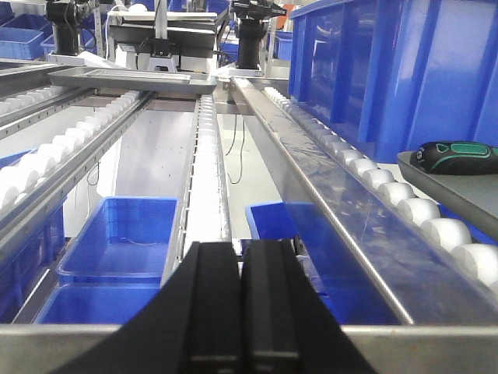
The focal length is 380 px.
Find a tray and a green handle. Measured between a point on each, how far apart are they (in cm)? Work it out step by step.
Tray: pixel (451, 183), depth ≈ 32.8 cm
Green handle: pixel (460, 156), depth ≈ 34.5 cm
Offset in the image plane ≈ 2.9 cm
Depth offset = 34.5 − 32.8 = 1.7 cm
Distance = √(offset in the image plane² + depth offset²) = √(2.9² + 1.7²) = 3.4 cm
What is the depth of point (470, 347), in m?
0.129
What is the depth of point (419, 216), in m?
0.288
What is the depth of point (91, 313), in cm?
77.8
